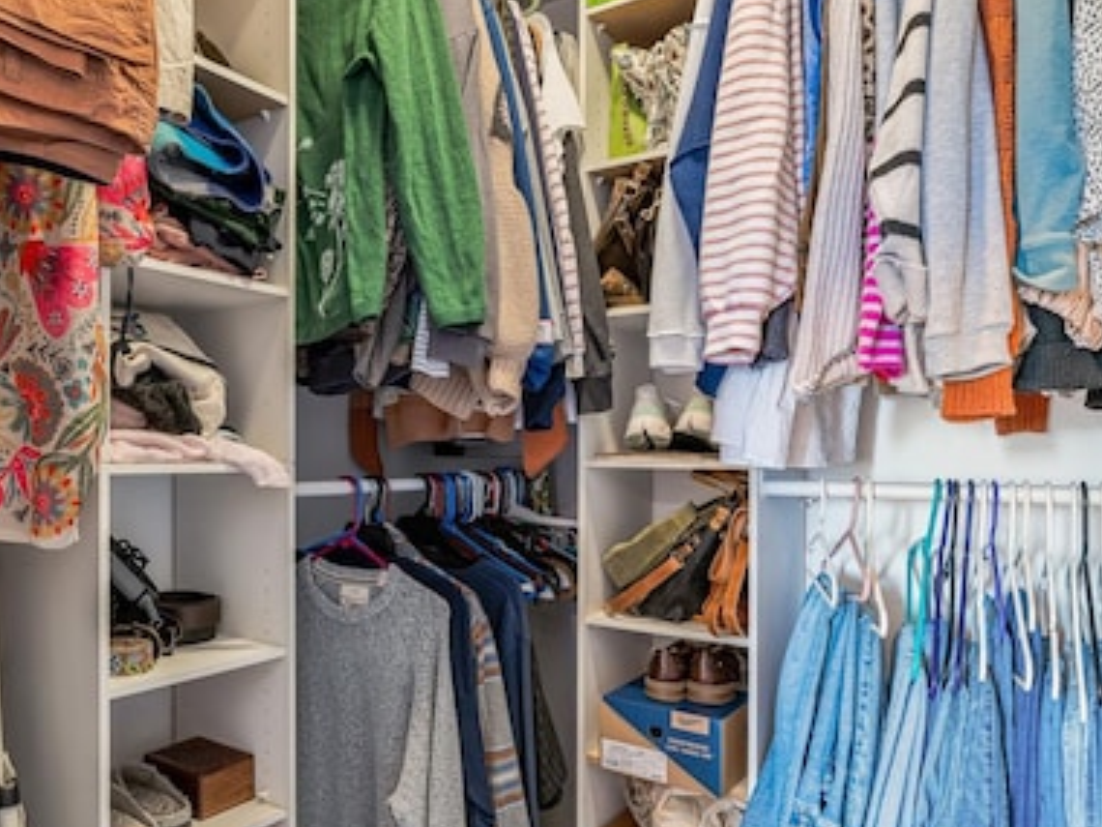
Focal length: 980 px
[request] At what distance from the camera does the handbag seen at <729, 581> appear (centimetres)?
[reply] 139.9
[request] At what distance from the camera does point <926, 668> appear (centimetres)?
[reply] 124.8
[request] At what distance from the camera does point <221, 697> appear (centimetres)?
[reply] 134.2
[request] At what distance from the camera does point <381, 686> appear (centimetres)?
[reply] 131.4
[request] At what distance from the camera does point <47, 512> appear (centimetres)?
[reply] 94.4
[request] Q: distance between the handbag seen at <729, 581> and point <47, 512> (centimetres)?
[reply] 91.5
